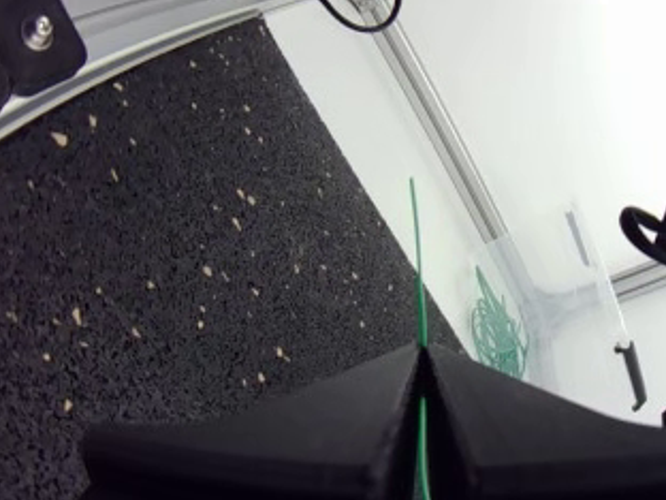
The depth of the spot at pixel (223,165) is 261 mm.
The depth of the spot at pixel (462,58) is 688 mm.
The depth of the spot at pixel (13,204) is 147 mm.
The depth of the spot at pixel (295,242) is 298 mm.
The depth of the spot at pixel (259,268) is 259 mm.
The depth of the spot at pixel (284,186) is 308 mm.
